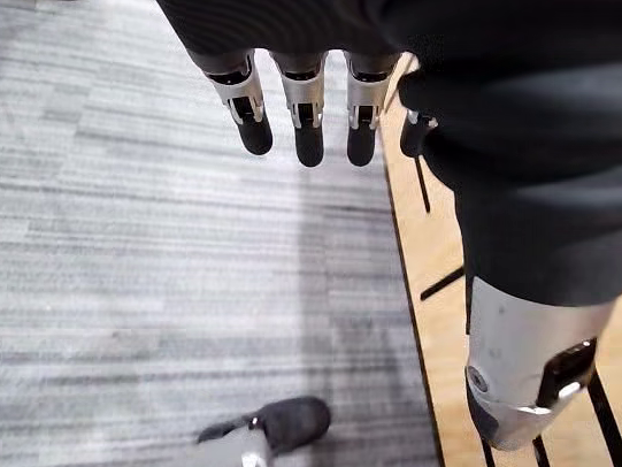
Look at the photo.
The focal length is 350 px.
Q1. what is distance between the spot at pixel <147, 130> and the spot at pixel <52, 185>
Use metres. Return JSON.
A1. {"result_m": 0.211}

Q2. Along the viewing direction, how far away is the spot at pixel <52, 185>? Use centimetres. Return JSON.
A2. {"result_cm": 69.4}

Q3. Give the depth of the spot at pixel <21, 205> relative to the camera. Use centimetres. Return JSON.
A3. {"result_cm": 66.5}

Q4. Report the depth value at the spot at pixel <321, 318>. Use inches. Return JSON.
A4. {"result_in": 26.4}

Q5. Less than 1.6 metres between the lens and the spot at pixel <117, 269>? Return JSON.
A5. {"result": true}

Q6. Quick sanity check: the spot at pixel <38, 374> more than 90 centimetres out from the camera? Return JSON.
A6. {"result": false}

